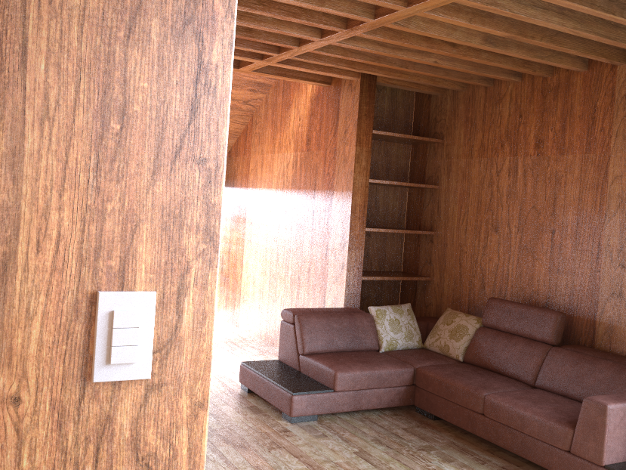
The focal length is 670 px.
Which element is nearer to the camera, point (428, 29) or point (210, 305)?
point (210, 305)

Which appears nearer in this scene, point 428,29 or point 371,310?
point 428,29

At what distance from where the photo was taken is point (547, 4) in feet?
10.8

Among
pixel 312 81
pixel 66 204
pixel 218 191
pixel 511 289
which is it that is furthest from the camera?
pixel 312 81

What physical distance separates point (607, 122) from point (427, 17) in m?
1.52

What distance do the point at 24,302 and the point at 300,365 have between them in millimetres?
3730

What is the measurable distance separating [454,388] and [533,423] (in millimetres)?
613

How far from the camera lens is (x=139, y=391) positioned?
38.0 inches

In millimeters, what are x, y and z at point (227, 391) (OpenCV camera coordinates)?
(-581, 1066, 4580)

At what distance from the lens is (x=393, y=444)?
3.79m

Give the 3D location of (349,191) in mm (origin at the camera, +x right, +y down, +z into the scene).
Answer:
(278, -334, 5134)

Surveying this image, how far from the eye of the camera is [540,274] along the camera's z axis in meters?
4.56

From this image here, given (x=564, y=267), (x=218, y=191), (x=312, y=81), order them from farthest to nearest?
(x=312, y=81) → (x=564, y=267) → (x=218, y=191)

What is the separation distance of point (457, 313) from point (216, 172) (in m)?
4.11

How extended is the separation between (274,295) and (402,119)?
197cm

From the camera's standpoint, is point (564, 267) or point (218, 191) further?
point (564, 267)

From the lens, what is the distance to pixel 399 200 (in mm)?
5835

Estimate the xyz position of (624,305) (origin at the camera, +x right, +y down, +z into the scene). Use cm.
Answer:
(185, 42, 400)

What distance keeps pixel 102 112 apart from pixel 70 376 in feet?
1.19

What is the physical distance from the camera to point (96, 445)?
94 cm

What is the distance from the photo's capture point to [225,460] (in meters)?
3.39

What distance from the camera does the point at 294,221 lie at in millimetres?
5898

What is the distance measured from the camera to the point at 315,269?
5.54m
